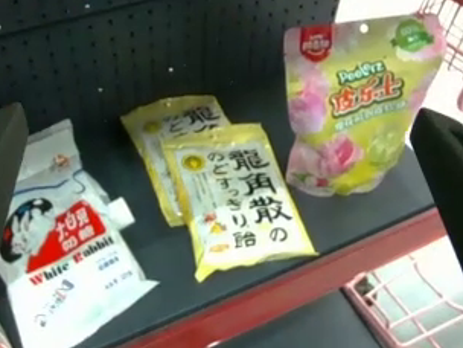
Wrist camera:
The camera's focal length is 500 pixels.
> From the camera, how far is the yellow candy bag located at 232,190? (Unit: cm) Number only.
56.8
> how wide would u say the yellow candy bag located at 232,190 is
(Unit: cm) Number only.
12.5
